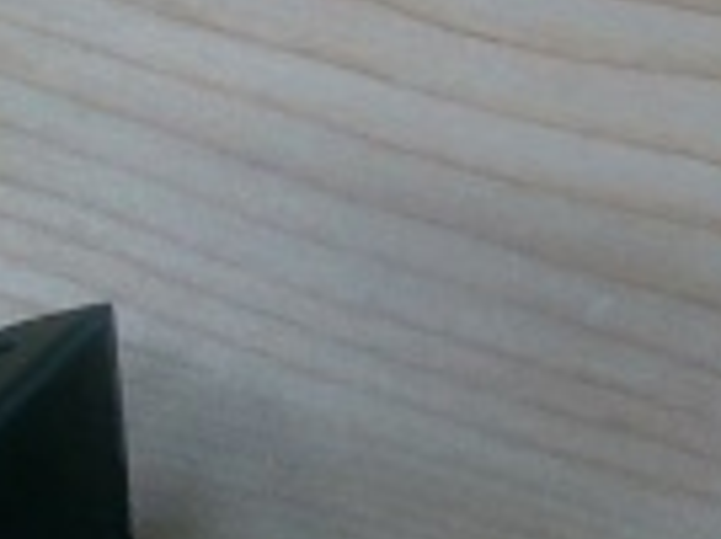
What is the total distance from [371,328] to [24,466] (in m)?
0.044

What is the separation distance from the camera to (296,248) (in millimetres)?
119

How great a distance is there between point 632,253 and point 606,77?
0.072ft

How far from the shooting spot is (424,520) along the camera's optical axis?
0.104m

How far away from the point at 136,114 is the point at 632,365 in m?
0.059

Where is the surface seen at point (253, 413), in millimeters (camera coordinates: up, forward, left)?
(-14, 111, 10)

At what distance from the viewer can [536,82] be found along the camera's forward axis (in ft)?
0.413

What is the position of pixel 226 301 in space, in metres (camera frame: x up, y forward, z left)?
(-0.003, 0.116, 0.013)

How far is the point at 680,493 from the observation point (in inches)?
4.04

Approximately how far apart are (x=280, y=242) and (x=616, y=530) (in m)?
0.044

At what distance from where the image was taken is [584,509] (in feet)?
0.337

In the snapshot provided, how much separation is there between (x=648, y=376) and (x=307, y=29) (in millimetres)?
55

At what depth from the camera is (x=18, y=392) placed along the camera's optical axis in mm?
77

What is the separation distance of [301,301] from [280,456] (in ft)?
0.053

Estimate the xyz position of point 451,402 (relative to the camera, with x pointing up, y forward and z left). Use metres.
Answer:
(-0.013, 0.109, -0.009)

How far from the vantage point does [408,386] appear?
0.361 feet

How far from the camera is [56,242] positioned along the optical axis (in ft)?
0.399

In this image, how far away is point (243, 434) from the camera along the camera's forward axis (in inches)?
4.31
